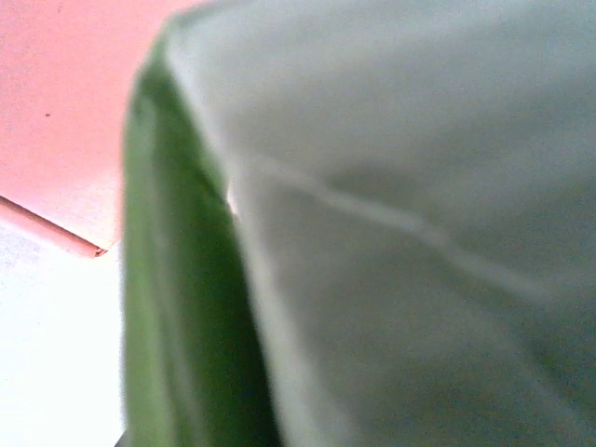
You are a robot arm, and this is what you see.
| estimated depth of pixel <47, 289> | 0.157 m |
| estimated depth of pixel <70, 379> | 0.176 m |
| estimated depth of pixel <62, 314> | 0.164 m |
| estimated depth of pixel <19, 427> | 0.172 m |
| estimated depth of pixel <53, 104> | 0.103 m |
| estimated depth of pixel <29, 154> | 0.104 m |
